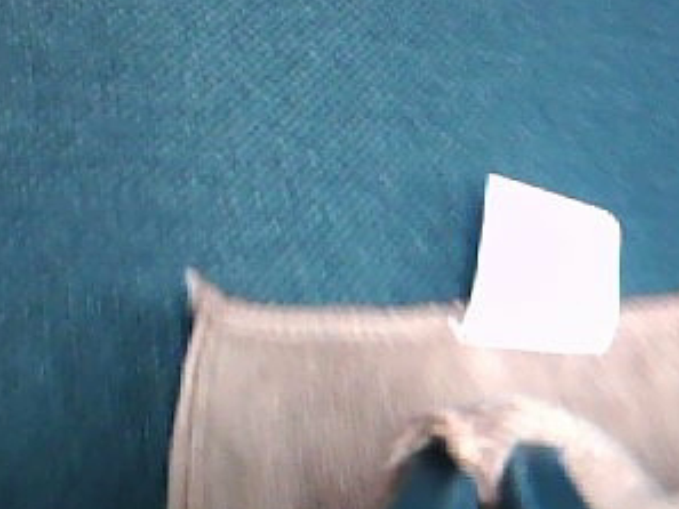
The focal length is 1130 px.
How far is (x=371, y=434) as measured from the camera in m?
0.20

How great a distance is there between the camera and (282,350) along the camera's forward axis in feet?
0.65

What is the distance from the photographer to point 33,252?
0.19m

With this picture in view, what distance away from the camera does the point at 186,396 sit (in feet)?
0.61

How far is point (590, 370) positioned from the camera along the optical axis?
0.22m

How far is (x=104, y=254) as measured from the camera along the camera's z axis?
19.0 cm

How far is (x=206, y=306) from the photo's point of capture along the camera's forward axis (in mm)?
189

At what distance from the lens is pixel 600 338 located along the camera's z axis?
22.1 centimetres

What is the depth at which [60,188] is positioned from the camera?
0.19m
